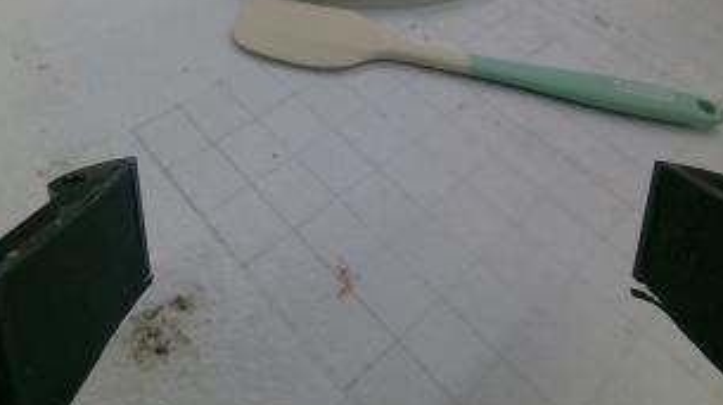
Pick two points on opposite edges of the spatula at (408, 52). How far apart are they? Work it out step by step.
Actual span ≈ 20.6 cm
Opposite edges: (236, 22), (719, 107)
Span in the image = sqrt((719 - 236)^2 + (107 - 22)^2) = 490 px
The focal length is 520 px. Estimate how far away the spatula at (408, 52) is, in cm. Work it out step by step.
Depth = focal length * actual span / span in the image = 520 * 20.6 / 490 = 21.9 cm
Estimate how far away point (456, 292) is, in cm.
15.9
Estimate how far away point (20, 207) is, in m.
0.167
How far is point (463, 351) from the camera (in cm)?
14.8
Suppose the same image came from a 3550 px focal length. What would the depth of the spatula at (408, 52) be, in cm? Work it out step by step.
Depth = focal length * actual span / span in the image = 3550 * 20.6 / 490 = 149.2 cm
